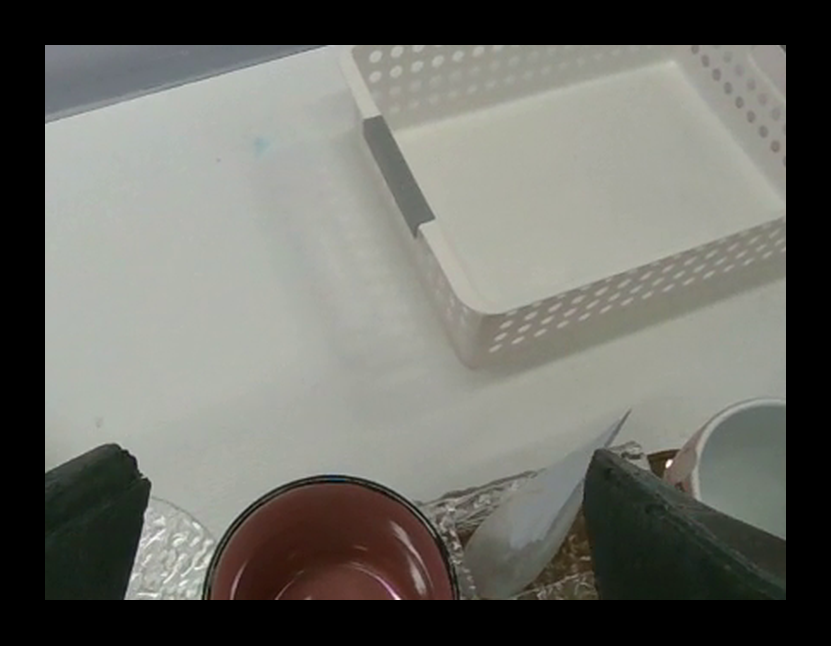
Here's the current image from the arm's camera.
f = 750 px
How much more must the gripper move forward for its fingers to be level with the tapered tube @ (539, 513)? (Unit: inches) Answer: 1.4
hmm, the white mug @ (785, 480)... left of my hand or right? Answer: right
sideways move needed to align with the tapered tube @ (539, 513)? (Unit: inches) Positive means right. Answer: 2.2
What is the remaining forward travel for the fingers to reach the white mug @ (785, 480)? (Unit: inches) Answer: 3.5
